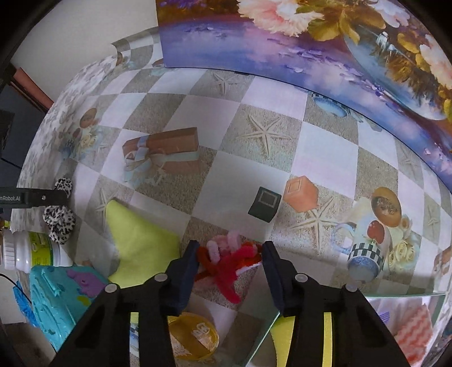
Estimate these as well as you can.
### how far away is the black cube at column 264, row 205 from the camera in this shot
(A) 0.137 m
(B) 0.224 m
A

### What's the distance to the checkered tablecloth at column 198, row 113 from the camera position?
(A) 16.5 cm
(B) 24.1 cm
A

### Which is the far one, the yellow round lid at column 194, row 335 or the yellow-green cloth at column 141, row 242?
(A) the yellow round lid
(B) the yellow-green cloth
B

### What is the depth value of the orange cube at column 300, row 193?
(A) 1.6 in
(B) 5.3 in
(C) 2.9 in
B

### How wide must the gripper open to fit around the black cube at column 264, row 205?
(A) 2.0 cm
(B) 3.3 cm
A

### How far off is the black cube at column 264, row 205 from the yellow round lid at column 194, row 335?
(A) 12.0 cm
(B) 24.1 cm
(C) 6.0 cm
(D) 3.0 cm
A

